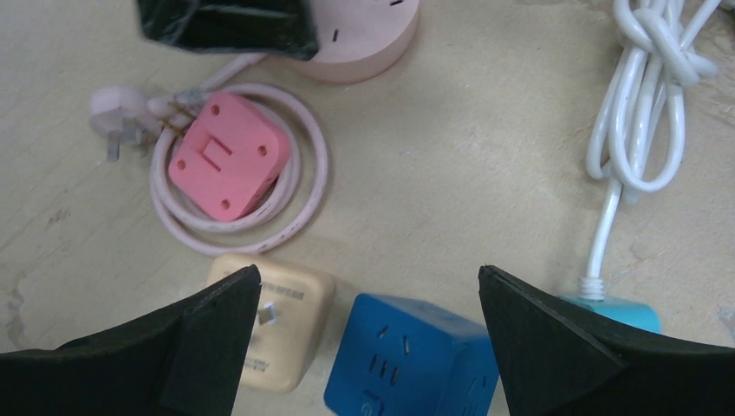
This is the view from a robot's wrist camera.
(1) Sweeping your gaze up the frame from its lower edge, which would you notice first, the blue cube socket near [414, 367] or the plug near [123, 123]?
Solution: the blue cube socket
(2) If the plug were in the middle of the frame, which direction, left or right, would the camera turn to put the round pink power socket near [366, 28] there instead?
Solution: right
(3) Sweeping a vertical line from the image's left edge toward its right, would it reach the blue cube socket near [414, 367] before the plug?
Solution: no
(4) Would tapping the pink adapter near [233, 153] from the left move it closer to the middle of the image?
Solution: yes
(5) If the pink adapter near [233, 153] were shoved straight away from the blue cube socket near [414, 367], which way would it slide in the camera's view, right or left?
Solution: left
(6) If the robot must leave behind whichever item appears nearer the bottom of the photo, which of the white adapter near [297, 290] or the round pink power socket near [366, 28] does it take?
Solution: the round pink power socket
